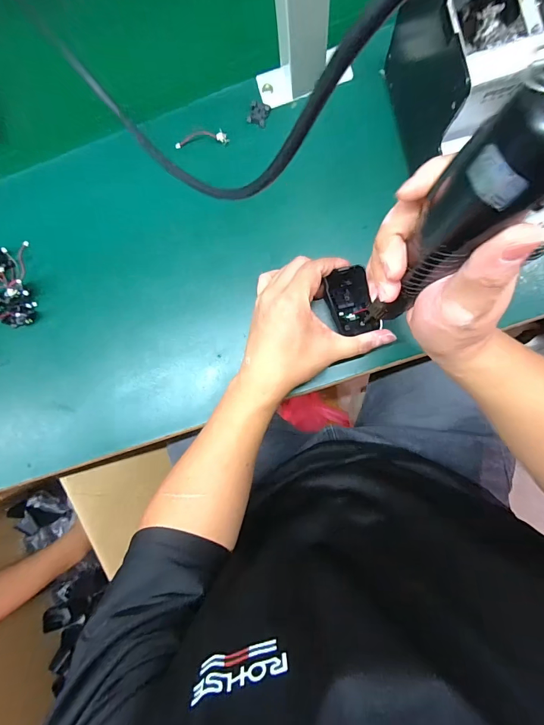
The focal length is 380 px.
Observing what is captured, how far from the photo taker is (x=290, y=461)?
0.512 meters

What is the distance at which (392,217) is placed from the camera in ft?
0.744

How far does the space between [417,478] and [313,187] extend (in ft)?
1.143

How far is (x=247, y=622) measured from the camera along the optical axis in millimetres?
264

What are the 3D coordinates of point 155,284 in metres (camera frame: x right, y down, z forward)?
(-0.131, -0.087, 0.423)

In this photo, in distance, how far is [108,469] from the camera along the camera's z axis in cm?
58.0

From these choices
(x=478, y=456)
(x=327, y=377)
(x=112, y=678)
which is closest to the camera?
(x=112, y=678)

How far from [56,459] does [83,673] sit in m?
0.239

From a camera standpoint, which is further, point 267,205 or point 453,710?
point 267,205

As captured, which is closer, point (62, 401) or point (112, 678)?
point (112, 678)

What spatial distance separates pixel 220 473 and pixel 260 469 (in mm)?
162

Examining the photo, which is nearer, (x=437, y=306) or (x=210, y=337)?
(x=437, y=306)

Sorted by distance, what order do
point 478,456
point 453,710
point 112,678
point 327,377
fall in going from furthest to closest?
point 478,456, point 327,377, point 112,678, point 453,710

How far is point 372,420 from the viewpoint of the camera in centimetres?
58.3

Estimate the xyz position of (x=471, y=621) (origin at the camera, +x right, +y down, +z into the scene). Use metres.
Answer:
(0.117, 0.152, 0.221)

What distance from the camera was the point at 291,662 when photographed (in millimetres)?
222

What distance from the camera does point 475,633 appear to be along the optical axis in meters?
0.213

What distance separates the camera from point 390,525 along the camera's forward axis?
33.2 cm

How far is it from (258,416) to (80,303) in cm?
25.0

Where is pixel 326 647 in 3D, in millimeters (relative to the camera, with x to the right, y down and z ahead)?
(32, 167, 221)

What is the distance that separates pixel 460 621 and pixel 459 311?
18.2 cm

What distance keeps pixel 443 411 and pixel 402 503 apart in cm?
19.0

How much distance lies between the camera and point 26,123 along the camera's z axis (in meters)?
0.450
